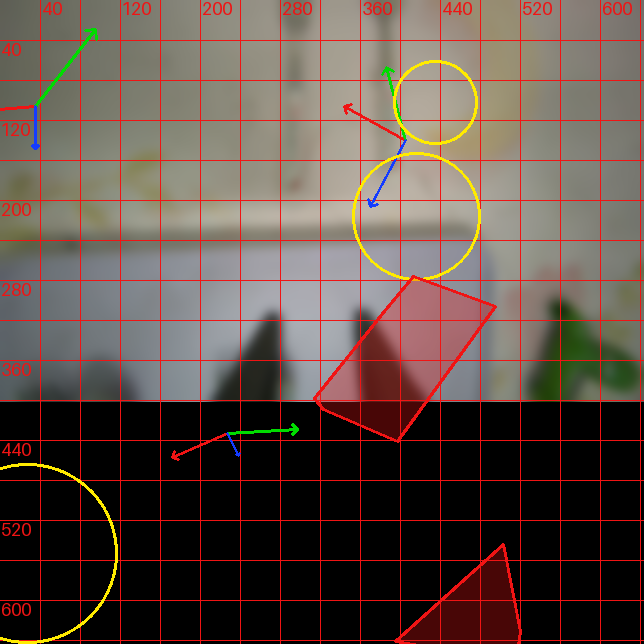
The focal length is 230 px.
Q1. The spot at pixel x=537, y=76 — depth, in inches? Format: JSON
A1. {"estimate_in": 8.6}

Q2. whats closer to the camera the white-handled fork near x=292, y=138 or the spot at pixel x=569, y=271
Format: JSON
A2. {"estimate": "white-handled fork near x=292, y=138"}

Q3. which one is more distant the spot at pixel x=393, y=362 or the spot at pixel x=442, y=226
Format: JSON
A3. {"estimate": "spot at pixel x=442, y=226"}

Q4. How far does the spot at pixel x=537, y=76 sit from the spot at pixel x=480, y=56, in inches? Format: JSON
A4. {"estimate_in": 2.6}

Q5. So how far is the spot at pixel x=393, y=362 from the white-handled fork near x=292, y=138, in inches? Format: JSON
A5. {"estimate_in": 5.5}

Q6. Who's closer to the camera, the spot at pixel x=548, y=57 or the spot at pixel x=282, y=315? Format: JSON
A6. {"estimate": "spot at pixel x=282, y=315"}

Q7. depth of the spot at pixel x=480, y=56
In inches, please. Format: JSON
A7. {"estimate_in": 8.1}

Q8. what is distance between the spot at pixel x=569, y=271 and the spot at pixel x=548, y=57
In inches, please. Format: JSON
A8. {"estimate_in": 8.2}

